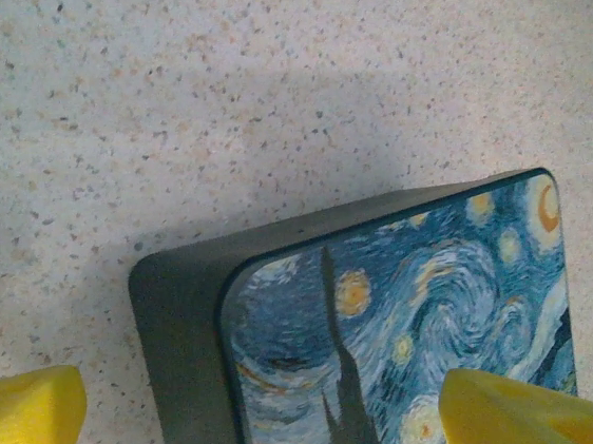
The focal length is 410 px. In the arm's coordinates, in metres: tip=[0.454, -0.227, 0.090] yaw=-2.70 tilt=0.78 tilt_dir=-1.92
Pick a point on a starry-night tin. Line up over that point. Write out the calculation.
Starry-night tin: pixel (303, 338)
Spot straight below the gripper: (255, 386)
Error right in the image ≈ 0.013 m
Error up in the image ≈ 0.009 m
Image right, in the arm's axes = (cos(yaw), sin(yaw)) = (cos(-2.70), sin(-2.70)) = (-0.904, -0.427)
Image up, in the arm's axes = (-sin(yaw), cos(yaw)) = (0.427, -0.904)
Move = error right × image right + error up × image up = 0.013 × (-0.904, -0.427) + 0.009 × (0.427, -0.904) = (-0.008, -0.014) m
Target = tip + move = (0.454, -0.227) + (-0.008, -0.014) = (0.446, -0.241) m
Distance to move = √((-0.008)² + (-0.014)²) = 0.016 m
Lined up before the move (within 0.02 m)? 0.016 < 0.02, so yes
